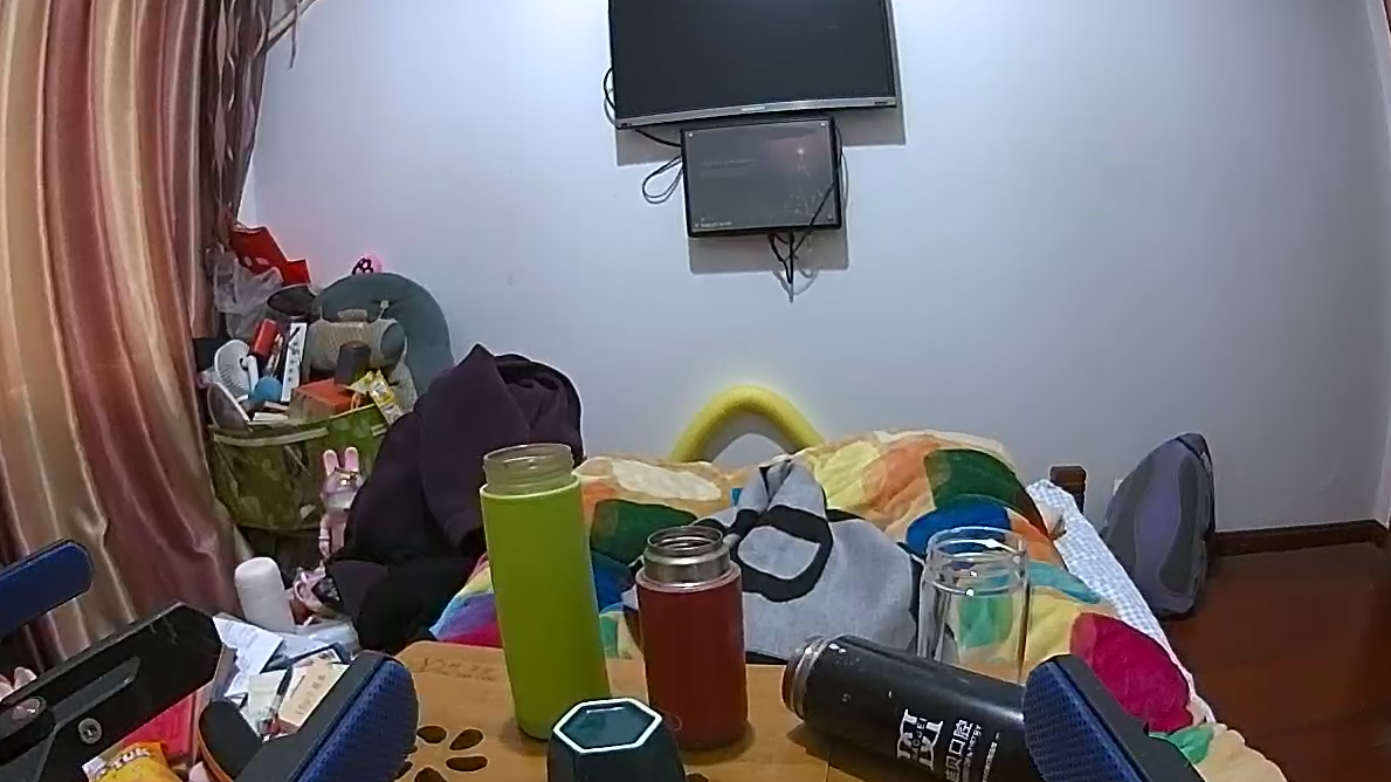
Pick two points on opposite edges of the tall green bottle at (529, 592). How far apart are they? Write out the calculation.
Actual size ≈ 6.1 cm
Edges: (495, 598), (593, 583)
Apparent size = √((593 - 495)² + (598 - 583)²) = 99 px
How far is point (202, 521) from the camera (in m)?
1.688
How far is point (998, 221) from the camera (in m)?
1.726
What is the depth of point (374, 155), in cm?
195.8
